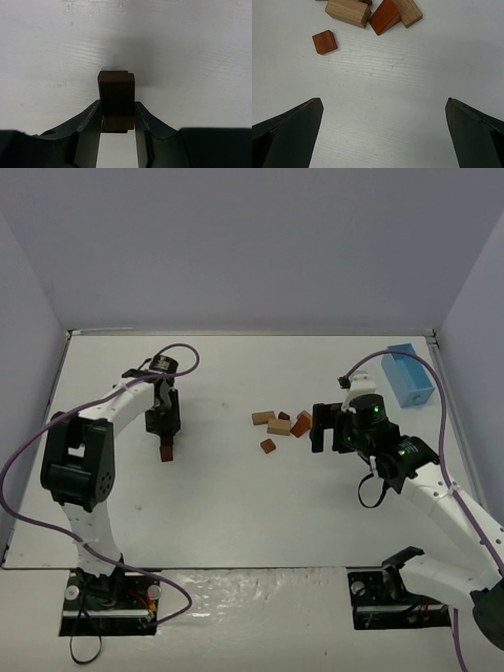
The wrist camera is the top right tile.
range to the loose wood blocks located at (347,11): 11.9 in
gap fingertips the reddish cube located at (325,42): 8.0 in
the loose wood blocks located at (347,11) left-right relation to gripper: left
